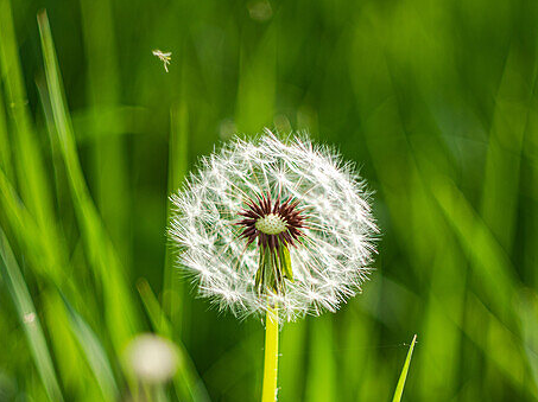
Question: Set the gripper width for the dandelion seed at x=273, y=228: how wide is it? Answer in mm. Just the number.
Answer: 46

Question: How far is the dandelion seed at x=273, y=228 from me, looking through this camera? Answer in mm. Just the number.
Answer: 351

